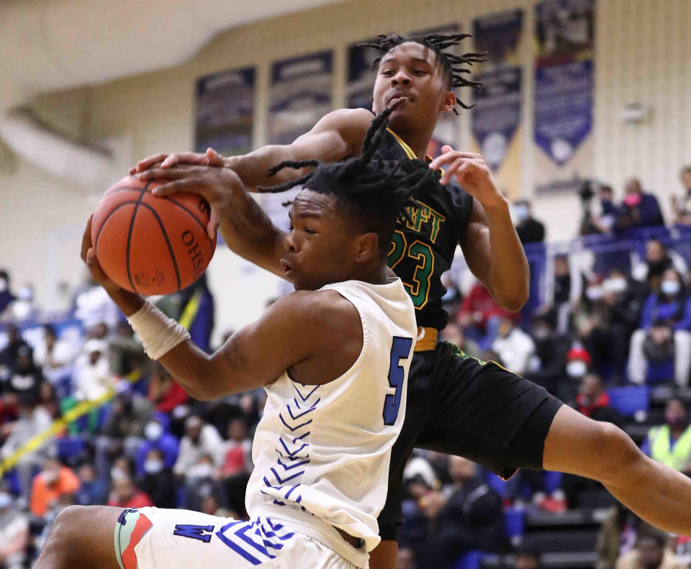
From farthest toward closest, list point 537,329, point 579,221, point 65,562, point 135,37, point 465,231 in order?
point 135,37 > point 579,221 > point 537,329 > point 465,231 > point 65,562

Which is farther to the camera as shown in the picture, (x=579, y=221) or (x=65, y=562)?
(x=579, y=221)

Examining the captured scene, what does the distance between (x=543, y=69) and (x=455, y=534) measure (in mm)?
8547

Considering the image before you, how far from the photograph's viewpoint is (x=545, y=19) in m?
15.5

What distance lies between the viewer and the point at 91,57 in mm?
18391

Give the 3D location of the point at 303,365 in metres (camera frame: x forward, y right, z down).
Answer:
(3.12, -0.12, 0.23)

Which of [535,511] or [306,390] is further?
[535,511]

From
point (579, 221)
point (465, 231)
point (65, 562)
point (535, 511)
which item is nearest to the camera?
point (65, 562)

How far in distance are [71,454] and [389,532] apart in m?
10.7

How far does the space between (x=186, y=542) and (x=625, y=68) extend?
13258 millimetres

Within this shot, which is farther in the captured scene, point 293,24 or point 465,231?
point 293,24

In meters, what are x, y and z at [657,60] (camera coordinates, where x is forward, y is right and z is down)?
(14.73, 4.24, -3.04)

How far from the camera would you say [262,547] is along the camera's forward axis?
2914 millimetres

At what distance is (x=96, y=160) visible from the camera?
63.8ft

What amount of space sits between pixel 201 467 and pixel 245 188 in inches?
323

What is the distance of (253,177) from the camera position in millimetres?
3641

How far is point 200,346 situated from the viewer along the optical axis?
13883mm

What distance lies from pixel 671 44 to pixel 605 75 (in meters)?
0.96

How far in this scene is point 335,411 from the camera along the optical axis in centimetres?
305

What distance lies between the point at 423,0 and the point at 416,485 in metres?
9.50

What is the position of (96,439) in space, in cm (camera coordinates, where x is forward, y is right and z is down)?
(1372, -315, 196)

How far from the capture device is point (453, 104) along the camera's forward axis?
13.8ft

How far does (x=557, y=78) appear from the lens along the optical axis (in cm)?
1544
